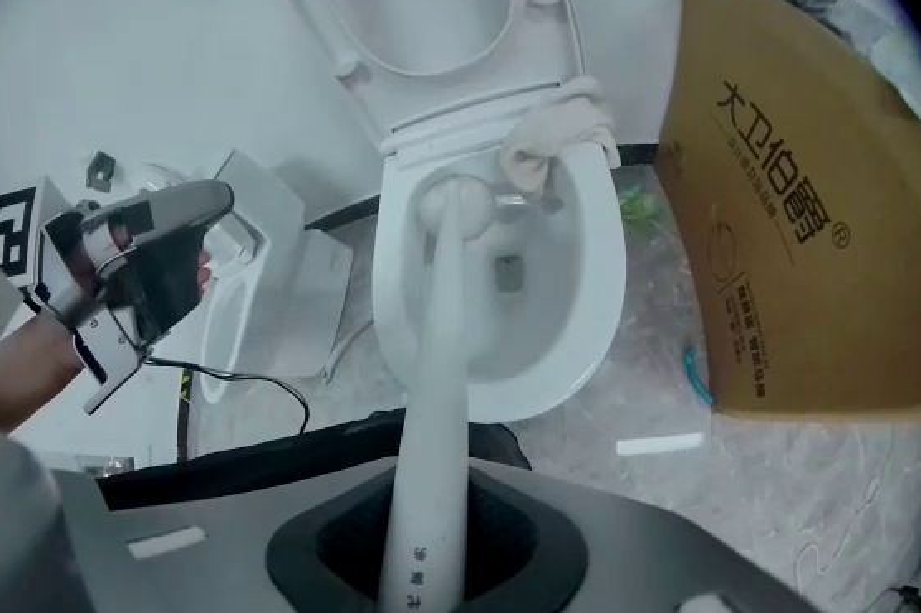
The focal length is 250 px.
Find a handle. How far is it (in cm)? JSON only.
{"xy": [431, 446], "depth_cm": 8.9}
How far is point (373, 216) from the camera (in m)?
1.065
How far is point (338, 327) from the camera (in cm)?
97.9
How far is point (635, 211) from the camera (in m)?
0.594
